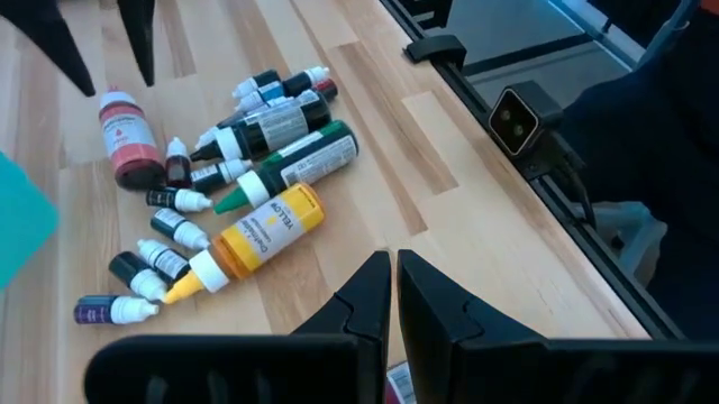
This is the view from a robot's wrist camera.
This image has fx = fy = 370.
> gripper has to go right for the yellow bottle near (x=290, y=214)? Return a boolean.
False
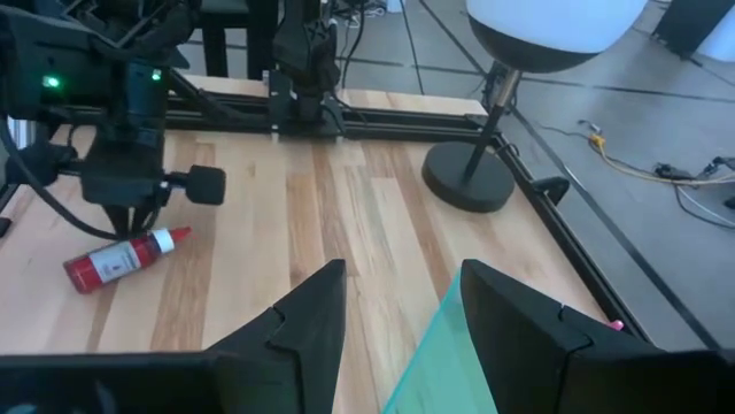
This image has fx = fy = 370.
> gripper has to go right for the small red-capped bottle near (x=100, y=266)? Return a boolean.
False
